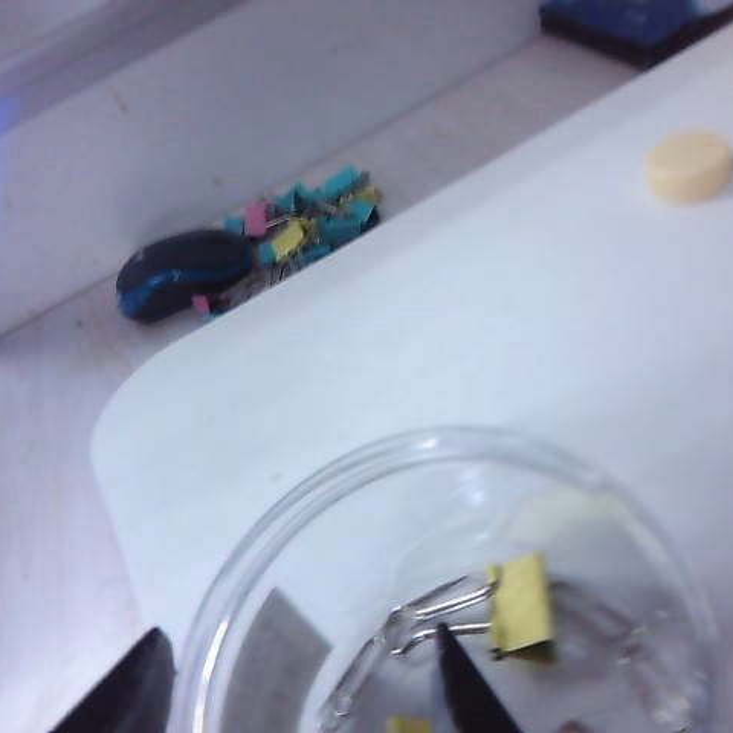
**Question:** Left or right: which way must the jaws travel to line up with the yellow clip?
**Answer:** Right.

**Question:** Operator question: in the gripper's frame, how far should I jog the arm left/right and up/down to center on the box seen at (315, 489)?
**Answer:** 0.6 cm to the left, 2.9 cm down.

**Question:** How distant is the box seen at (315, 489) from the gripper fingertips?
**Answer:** Approximately 6.9 cm.

